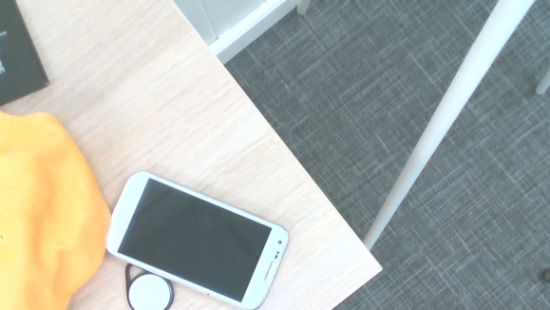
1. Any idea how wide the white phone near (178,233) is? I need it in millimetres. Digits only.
66
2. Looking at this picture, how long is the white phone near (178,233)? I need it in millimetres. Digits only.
126
